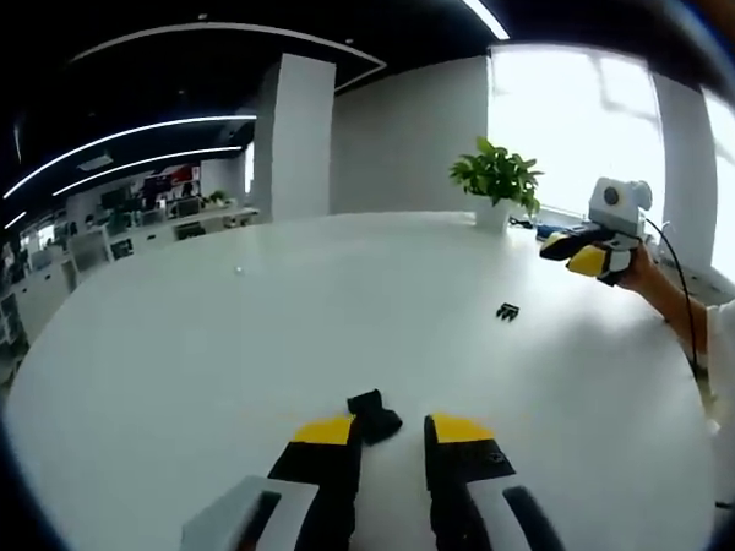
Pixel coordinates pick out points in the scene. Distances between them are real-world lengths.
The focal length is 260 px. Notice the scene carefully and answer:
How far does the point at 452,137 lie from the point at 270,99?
2047 mm

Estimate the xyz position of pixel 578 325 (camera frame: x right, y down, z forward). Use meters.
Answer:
(0.238, 0.051, 0.218)

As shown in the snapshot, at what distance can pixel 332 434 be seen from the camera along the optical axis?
0.284ft

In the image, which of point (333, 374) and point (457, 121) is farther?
point (457, 121)

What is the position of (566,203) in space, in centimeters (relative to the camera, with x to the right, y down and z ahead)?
(163.1, -64.1, 163.3)

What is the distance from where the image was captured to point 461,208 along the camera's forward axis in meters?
2.44

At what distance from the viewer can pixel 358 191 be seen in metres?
3.50

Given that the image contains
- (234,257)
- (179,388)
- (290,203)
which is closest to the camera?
(179,388)

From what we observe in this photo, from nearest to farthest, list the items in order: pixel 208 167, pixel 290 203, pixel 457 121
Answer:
pixel 457 121
pixel 290 203
pixel 208 167

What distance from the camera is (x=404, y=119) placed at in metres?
2.67

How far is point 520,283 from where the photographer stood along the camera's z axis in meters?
0.34

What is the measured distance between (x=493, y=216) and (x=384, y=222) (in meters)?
0.41

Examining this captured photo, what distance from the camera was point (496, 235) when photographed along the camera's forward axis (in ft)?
2.53

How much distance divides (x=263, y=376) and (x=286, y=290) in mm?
155

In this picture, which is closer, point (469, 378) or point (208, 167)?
point (469, 378)

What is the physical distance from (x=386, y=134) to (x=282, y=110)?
131.3 centimetres

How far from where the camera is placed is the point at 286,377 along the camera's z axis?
0.516 ft

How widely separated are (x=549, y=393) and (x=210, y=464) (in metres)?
0.21

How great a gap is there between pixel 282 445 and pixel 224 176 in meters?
5.54

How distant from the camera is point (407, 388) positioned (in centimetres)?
15.0

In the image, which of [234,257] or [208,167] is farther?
[208,167]

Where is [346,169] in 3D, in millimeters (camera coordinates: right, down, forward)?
(-330, -1561, 3597)

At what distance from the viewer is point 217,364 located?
0.537 feet
